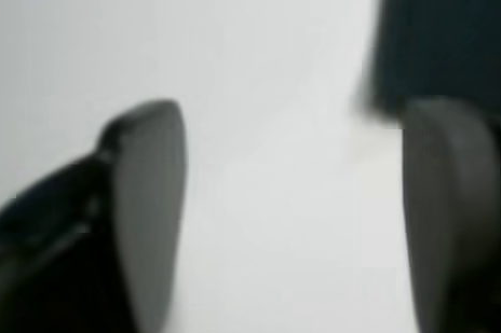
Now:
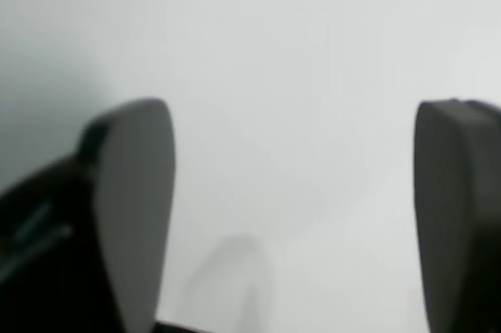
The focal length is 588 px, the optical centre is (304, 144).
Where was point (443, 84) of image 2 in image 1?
[271, 87]
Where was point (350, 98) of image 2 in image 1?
[188, 104]
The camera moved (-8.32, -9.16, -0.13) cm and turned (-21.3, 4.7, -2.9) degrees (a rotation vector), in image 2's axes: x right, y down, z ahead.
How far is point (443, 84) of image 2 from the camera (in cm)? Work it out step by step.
Same point in image 1: (271, 87)
Lens distortion: small
Corrected for the turn = (271, 87) rotated by (21.3, -4.7, 2.9) degrees = (224, -158)
Parallax in y = -158 - 84 = -242 px
Pixels from centre = -158 - 144 = -302 px
Depth = (focal length · move down - pixels from centre · move ahead) / parallax = (588 · (-9.16) - (-302) · (-0.13)) / (-242) = (-5386.08 - 39.26) / (-242) = -5425.34 / (-242) = 22.4 cm
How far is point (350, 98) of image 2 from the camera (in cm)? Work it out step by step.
Same point in image 1: (188, 104)
Lens distortion: small
Corrected for the turn = (188, 104) rotated by (21.3, -4.7, 2.9) degrees = (130, -144)
Parallax in y = -144 - 98 = -242 px
Pixels from centre = -144 - 144 = -288 px
Depth = (focal length · move down - pixels from centre · move ahead) / parallax = (588 · (-9.16) - (-288) · (-0.13)) / (-242) = (-5386.08 - 37.44) / (-242) = -5423.52 / (-242) = 22.4 cm
